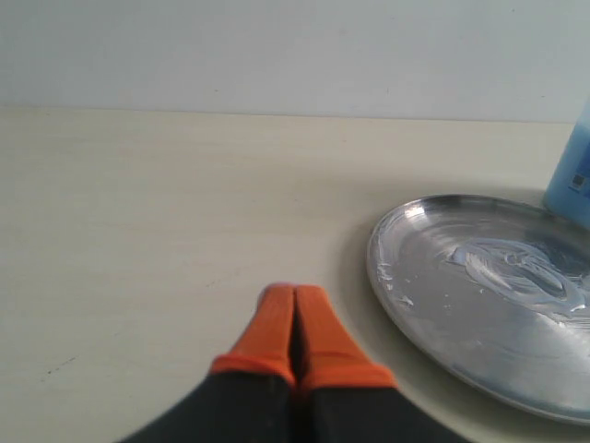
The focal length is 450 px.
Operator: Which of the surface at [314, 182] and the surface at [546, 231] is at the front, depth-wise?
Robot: surface at [546, 231]
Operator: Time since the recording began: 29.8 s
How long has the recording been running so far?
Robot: It has been running for 29.8 seconds.
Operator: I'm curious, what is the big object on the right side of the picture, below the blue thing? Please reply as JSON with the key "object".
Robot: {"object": "round silver metal plate"}
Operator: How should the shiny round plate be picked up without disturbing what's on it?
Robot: Grip it by the rim and keep it level so the clear thing on it doesn't slide off.
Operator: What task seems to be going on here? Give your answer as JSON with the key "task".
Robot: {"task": "a gripper is working at a table, but the exact task isn't clear from this view"}
